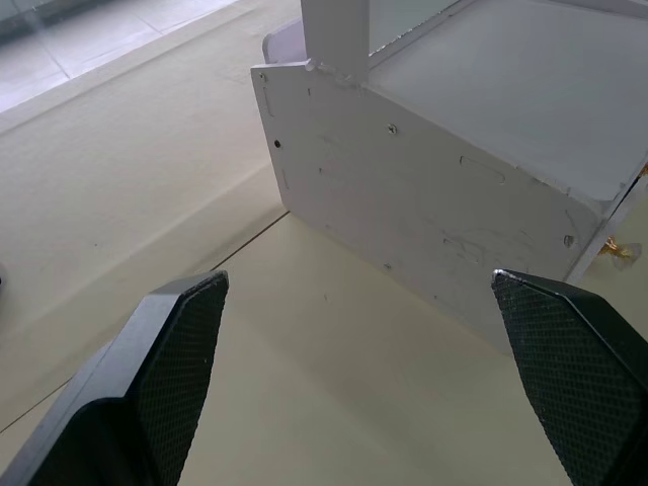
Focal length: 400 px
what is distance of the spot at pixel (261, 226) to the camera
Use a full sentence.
The spot at pixel (261, 226) is at a depth of 31.0 centimeters.

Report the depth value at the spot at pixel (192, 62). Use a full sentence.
From the lens, the spot at pixel (192, 62) is about 49.5 centimeters away.

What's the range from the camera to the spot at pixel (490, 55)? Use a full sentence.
From the viewpoint of this photo, the spot at pixel (490, 55) is 20.7 centimeters away.

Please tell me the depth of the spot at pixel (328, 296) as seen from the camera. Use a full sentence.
The range from the camera to the spot at pixel (328, 296) is 26.4 centimeters.

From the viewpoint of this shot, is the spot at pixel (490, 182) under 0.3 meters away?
Yep

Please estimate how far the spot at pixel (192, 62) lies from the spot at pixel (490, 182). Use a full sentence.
The real-world distance between the spot at pixel (192, 62) and the spot at pixel (490, 182) is approximately 45.7 centimeters.

